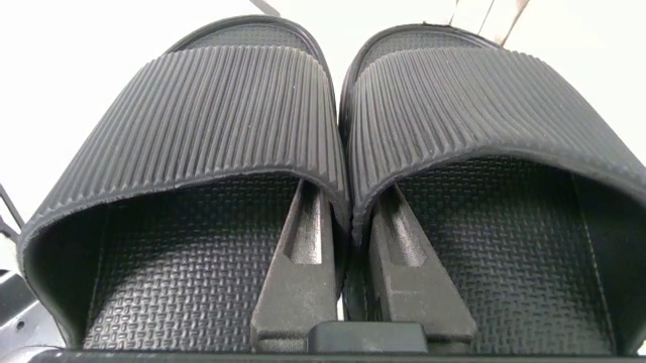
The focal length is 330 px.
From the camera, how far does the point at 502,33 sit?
380mm

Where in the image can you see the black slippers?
[242,131]

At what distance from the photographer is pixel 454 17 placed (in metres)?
0.396
